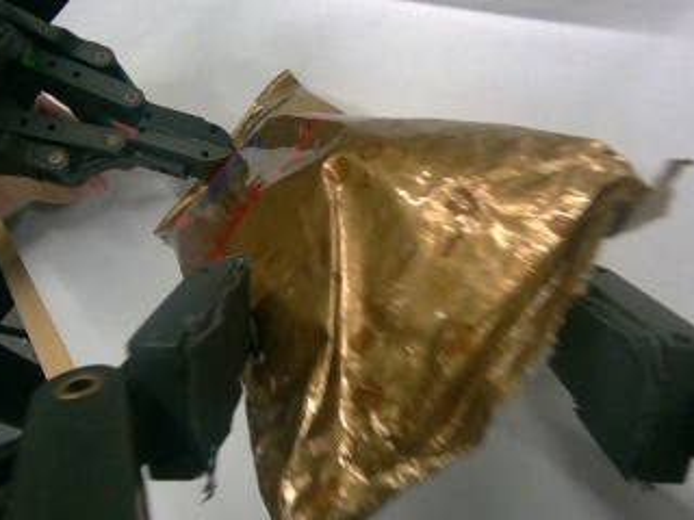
How far does the spot at [217, 170] lie from the point of view of this shot? Give it in centimetres. Reply in plain English.
That's 19.3 centimeters.
Looking at this photo, what's the depth of the spot at [129, 289]? Give it in centimetres. Reply in plain English.
Roughly 22.1 centimeters.
Give me the depth of the spot at [423, 42]. Give it in centimetres. Reply in plain English.
Close to 19.1 centimeters.
which is deeper the spot at [270, 263] or the spot at [664, 432]
Reply in plain English.
The spot at [270, 263], it's more distant.
